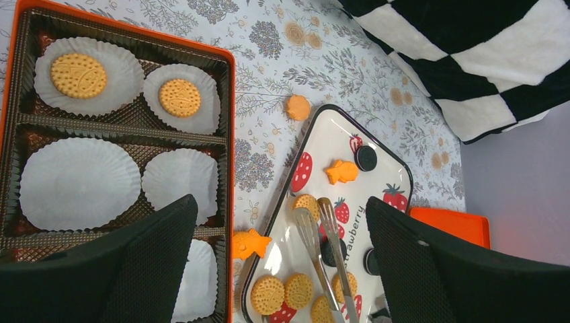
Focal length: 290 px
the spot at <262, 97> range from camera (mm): 430
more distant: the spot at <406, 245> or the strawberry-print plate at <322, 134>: strawberry-print plate at <322, 134>
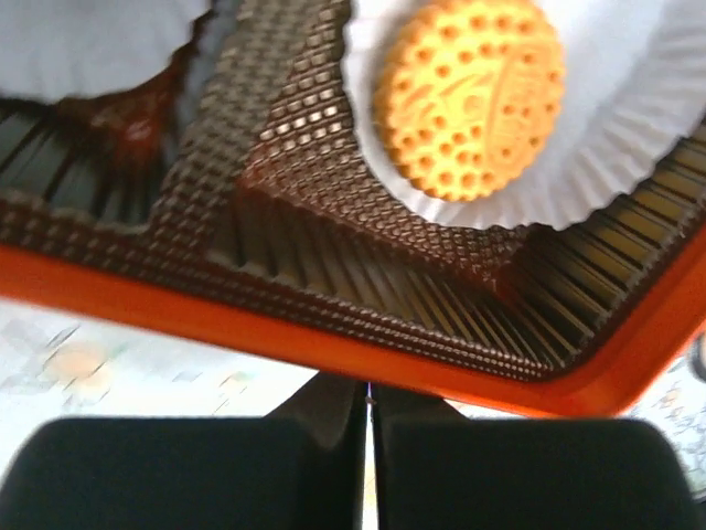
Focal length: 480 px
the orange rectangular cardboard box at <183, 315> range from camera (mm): 89
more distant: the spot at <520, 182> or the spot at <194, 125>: spot at <520, 182>
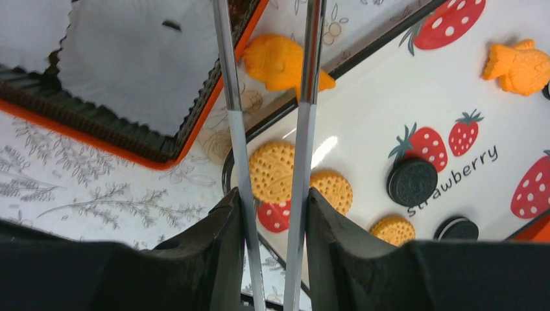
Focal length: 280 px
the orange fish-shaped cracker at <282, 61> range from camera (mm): 180
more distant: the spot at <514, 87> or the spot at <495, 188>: spot at <495, 188>
